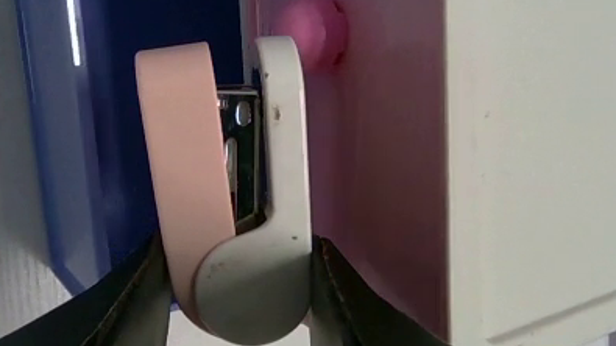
Q1. I'm curious how wide the clip is.
A1. 0.032 m

Q2. Before I go further, how long is the clip?
A2. 0.056 m

Q3. distance camera the clip
A3. 0.131 m

